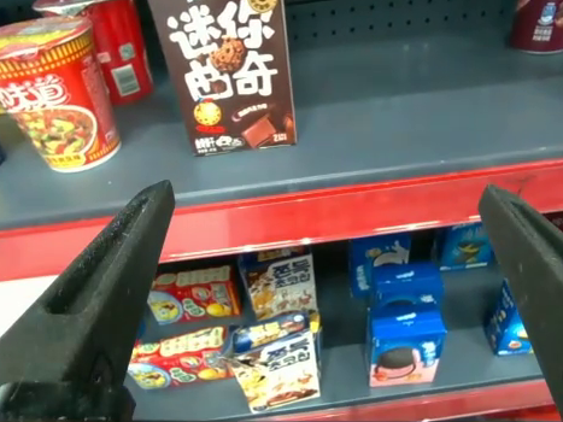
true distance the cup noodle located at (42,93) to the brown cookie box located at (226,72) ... 13.5cm
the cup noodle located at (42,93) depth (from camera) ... 30.5cm
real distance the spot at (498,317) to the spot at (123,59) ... 59.2cm
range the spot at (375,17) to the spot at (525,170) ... 30.0cm
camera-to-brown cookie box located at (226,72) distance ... 30.3cm
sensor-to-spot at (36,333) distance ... 7.5cm
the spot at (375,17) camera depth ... 50.5cm
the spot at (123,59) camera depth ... 42.1cm
